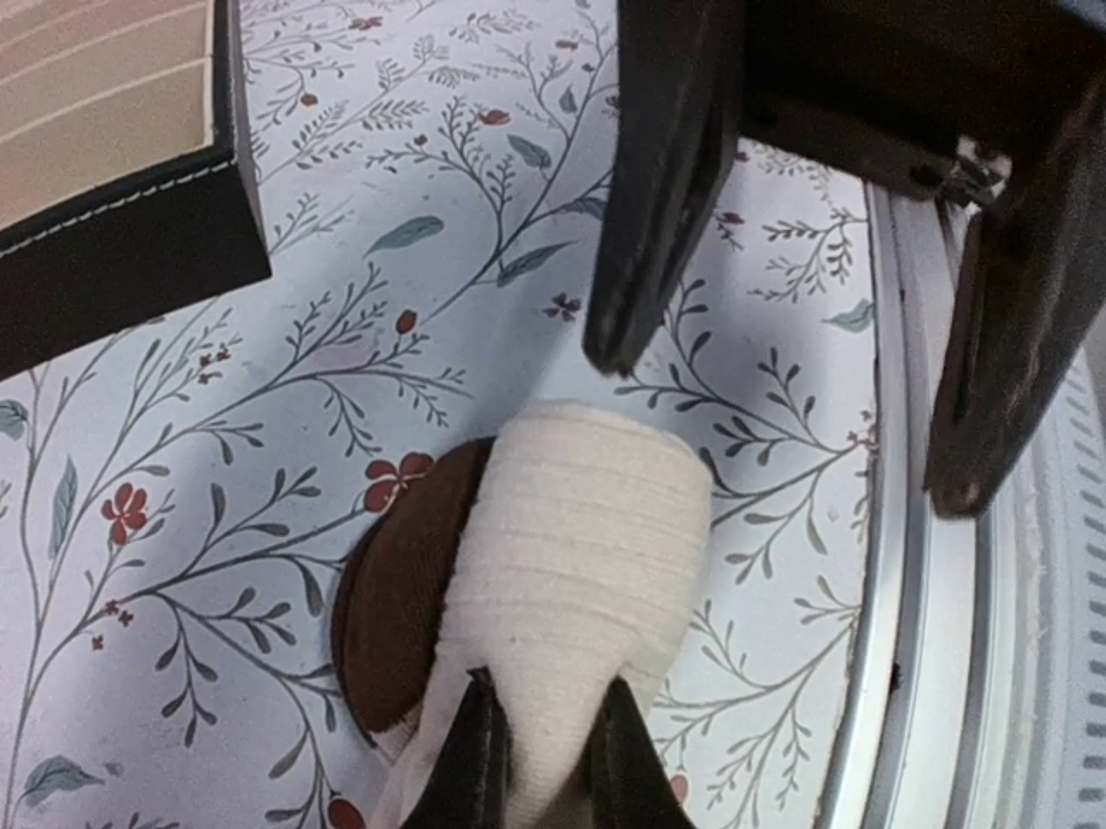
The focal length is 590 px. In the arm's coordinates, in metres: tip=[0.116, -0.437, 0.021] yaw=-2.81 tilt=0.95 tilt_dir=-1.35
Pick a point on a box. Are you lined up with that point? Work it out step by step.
Box: at (128, 185)
Going straight down, the gripper lands at: (533, 702)
Error right in the picture ≈ -0.107 m
Error up in the picture ≈ 0.103 m
Picture right, in the arm's axes = (cos(yaw), sin(yaw)) = (cos(-2.81), sin(-2.81)) = (-0.946, -0.326)
Picture up, in the arm's axes = (-sin(yaw), cos(yaw)) = (0.326, -0.946)
Move = error right × picture right + error up × picture up = -0.107 × (-0.946, -0.326) + 0.103 × (0.326, -0.946) = (0.135, -0.063) m
Goal = tip + move = (0.116, -0.437) + (0.135, -0.063) = (0.251, -0.500) m
Distance to move = √(0.135² + (-0.063)²) = 0.149 m
Lined up (within 0.02 m)? 0.149 ≥ 0.02, so no
